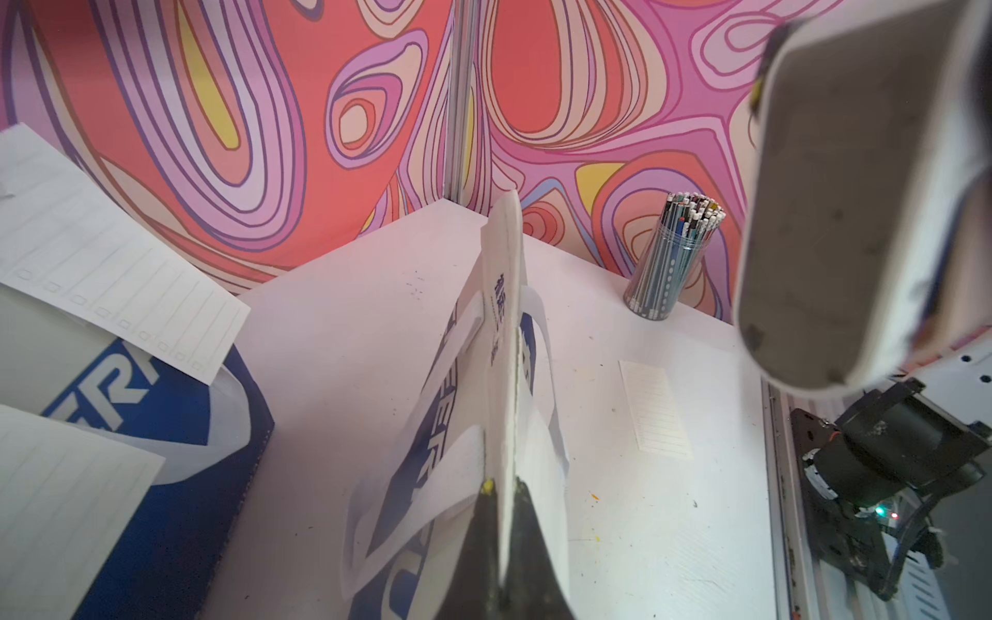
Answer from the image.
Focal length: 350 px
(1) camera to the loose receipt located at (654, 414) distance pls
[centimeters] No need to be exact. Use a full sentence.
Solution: The depth of the loose receipt located at (654, 414) is 45 cm.
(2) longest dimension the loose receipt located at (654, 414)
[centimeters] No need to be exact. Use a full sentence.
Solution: The real-world length of the loose receipt located at (654, 414) comes to approximately 13 cm.
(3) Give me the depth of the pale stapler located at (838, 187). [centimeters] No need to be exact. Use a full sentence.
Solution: From where the picture was taken, the pale stapler located at (838, 187) is about 6 cm away.
